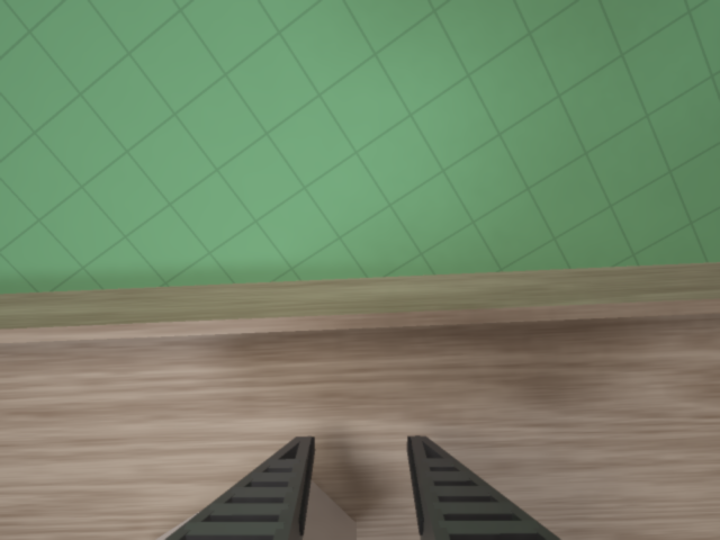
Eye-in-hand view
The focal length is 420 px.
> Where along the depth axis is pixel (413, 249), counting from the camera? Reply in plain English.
Close to 0.108 m.
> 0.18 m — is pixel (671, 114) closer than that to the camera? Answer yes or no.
yes
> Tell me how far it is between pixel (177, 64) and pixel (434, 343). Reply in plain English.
About 0.091 m, straight-line.
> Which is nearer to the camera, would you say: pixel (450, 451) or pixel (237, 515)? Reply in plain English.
pixel (237, 515)
